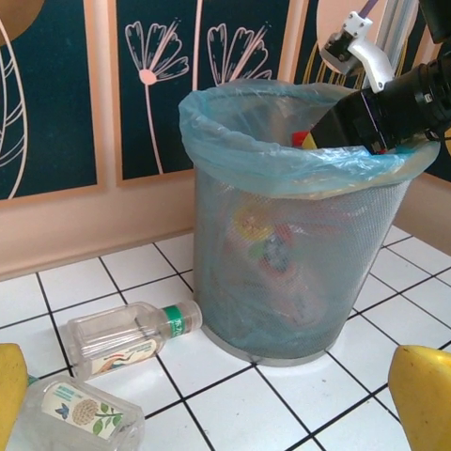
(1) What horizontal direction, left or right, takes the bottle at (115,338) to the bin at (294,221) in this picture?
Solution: Right
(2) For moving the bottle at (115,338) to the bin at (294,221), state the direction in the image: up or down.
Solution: Up
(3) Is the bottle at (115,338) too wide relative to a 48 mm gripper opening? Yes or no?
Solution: Yes
